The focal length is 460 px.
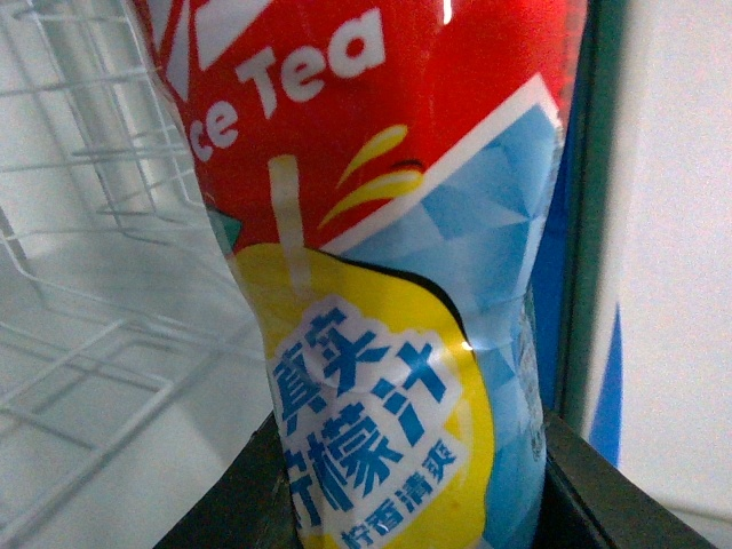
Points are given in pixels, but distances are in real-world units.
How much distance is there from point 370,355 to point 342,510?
0.023 meters

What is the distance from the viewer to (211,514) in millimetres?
62

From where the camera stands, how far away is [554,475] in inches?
2.76

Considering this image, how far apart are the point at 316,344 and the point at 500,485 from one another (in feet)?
0.111

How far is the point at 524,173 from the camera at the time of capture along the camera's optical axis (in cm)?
6.1

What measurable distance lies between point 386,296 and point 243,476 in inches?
1.39

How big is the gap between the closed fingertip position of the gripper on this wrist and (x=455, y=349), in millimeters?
40

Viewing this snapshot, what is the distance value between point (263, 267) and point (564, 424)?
58 millimetres

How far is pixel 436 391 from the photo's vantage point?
0.204 feet

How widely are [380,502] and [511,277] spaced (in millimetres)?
36

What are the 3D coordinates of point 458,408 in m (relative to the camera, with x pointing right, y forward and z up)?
(0.013, 0.063, -0.018)

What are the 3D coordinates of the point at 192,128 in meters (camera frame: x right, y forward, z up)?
(-0.024, 0.064, 0.021)

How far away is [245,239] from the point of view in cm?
6.5

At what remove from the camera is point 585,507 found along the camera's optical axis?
0.208 feet

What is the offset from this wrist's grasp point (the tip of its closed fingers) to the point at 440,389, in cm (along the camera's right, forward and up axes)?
(0.2, -3.8, 0.7)

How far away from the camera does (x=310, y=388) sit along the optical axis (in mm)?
65

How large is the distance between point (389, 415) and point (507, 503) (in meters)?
0.023

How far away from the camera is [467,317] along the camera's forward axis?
63 mm

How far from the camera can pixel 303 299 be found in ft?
0.211

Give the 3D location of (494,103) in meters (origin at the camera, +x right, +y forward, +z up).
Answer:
(0.016, 0.058, 0.023)

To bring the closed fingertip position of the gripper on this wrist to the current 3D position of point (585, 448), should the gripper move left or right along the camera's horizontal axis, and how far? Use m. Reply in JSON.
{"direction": "right", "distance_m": 0.027}
